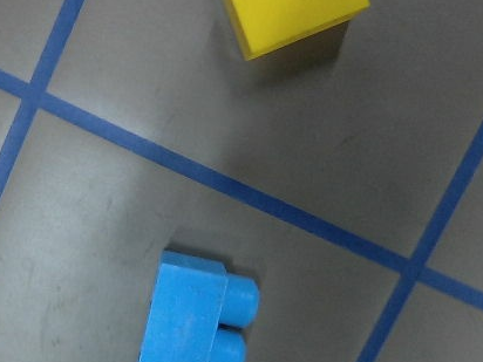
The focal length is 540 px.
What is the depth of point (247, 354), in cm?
32.8
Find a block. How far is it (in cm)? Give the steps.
Location: (192, 352)
Opposite edges: (143, 338), (244, 360)
Apparent size = √((244 − 143)² + (360 − 338)²) = 103 px
Actual size ≈ 5.9 cm
Depth = focal length × actual size ÷ apparent size = 540 × 5.9 ÷ 103 = 30.9 cm
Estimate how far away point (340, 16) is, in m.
0.268
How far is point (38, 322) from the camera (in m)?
0.323
